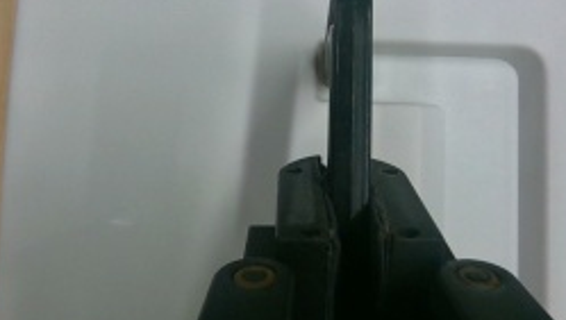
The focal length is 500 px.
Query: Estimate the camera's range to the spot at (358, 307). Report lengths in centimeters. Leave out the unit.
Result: 8.7
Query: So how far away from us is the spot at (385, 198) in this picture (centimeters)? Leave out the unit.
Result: 9.1
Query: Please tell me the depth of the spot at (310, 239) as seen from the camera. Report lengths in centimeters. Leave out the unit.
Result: 7.9
